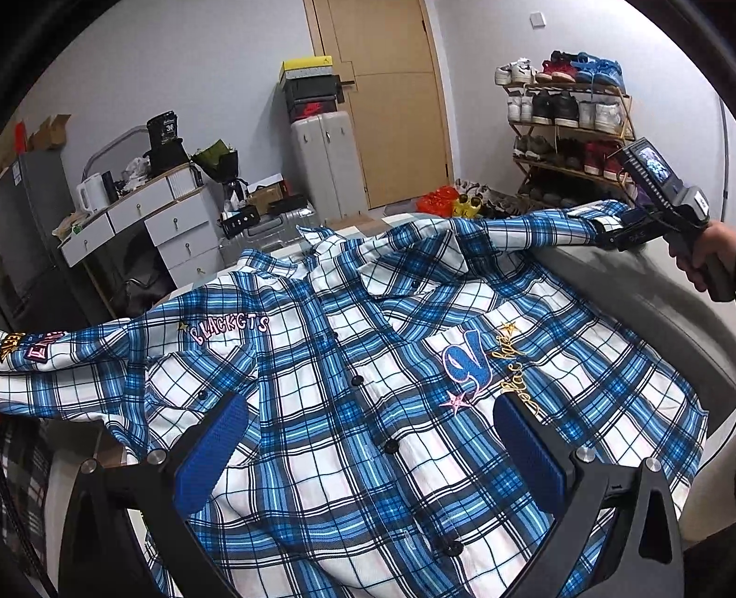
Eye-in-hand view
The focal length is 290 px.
Give the pixel coordinates of a tall suitcase.
(324, 162)

